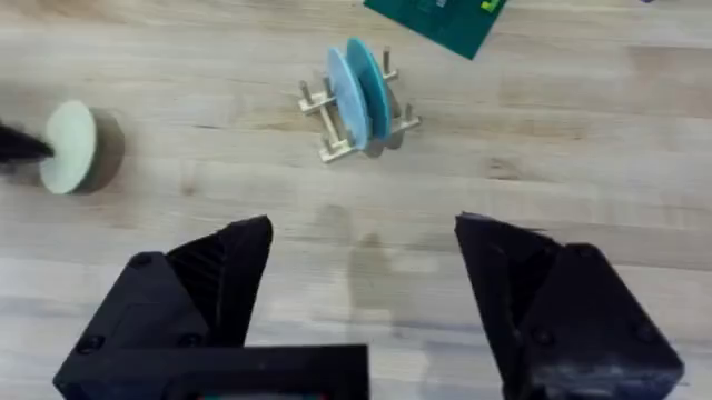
point [162, 162] distance from lens = 51.0 cm
the rack at [328, 117] depth from viewpoint = 49.9 cm
measured distance point [344, 292] to the rack at [328, 117] = 21.2 cm
distance point [286, 81] to point [691, 231] = 51.3 cm
point [162, 162] to point [47, 75] straight line = 20.6 cm
distance camera to point [562, 230] = 47.4 cm
lens-to-point [691, 231] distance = 46.7 cm
